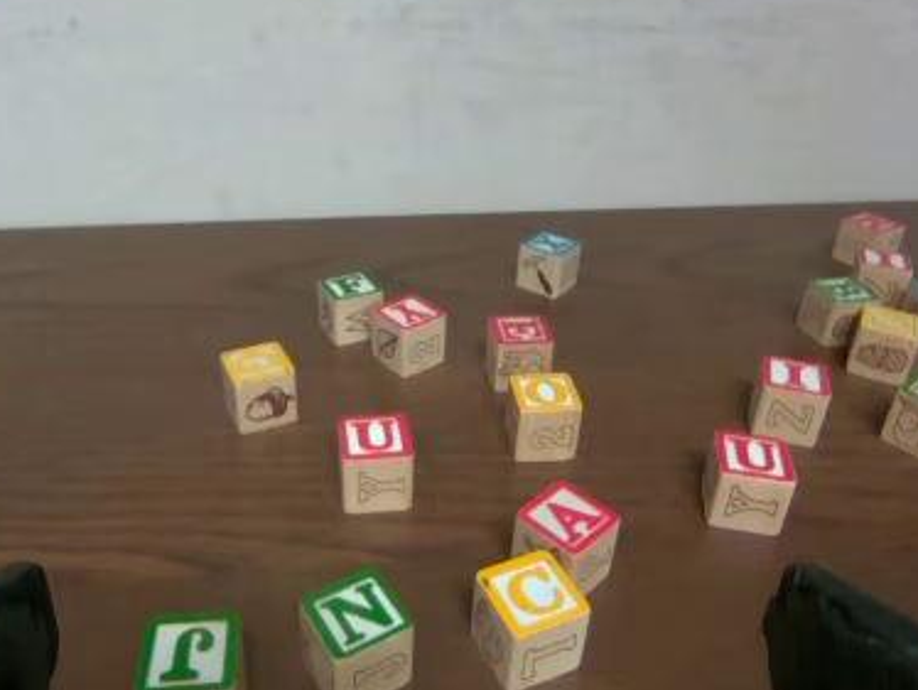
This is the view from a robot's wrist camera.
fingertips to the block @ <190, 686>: 64 millimetres to the left; 130 millimetres down; 97 millimetres forward
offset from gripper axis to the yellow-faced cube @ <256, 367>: 72 millimetres to the left; 115 millimetres down
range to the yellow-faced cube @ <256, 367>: 387 millimetres
